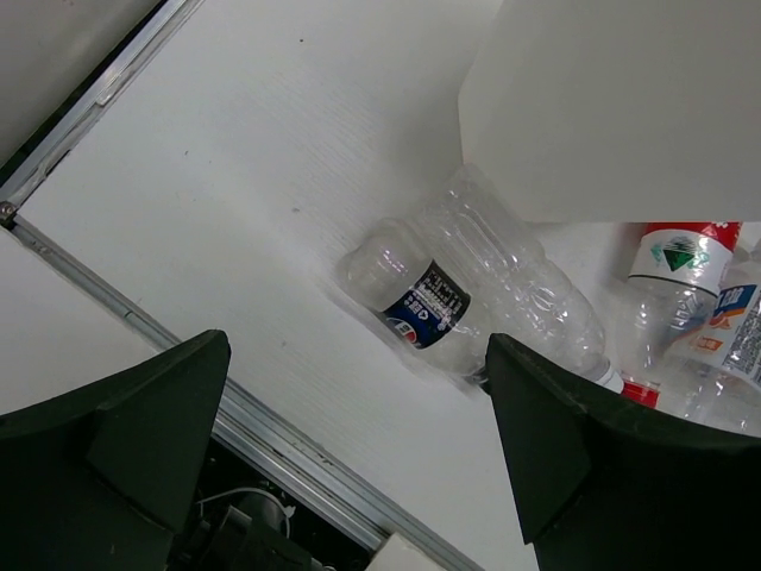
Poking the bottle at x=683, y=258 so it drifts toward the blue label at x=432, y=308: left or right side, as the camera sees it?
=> right
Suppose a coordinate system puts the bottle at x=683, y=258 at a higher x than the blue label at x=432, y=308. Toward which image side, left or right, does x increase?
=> right
